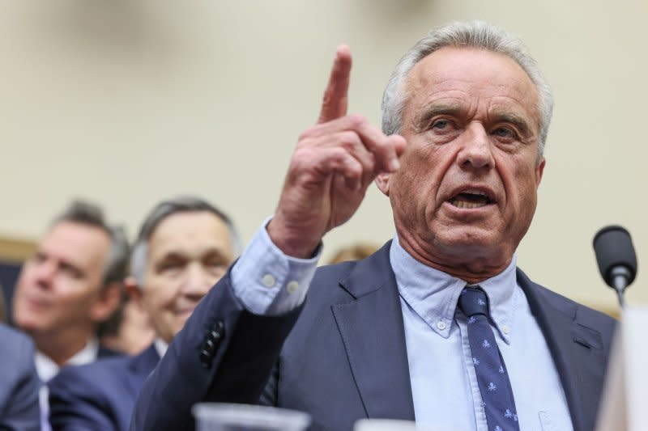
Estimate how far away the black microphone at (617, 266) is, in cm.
234.6
